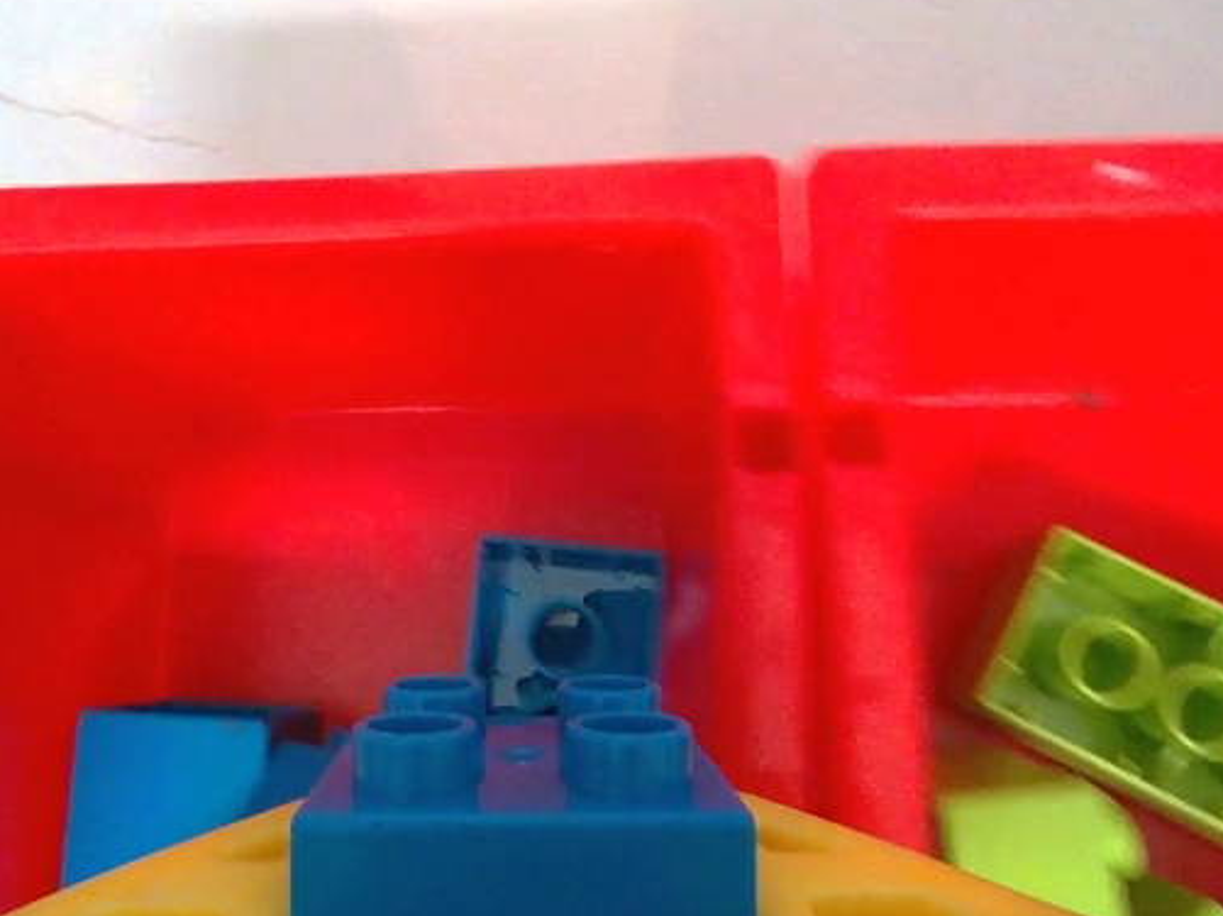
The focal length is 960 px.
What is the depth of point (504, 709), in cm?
16.3
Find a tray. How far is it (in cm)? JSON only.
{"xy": [311, 203], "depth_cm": 11.9}
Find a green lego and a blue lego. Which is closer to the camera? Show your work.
Green lego: pixel (1153, 692), depth ≈ 15.0 cm
Blue lego: pixel (518, 870), depth ≈ 6.4 cm
Depths: 6.4 < 15.0
Answer: blue lego
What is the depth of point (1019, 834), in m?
0.116
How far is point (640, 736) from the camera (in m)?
0.071
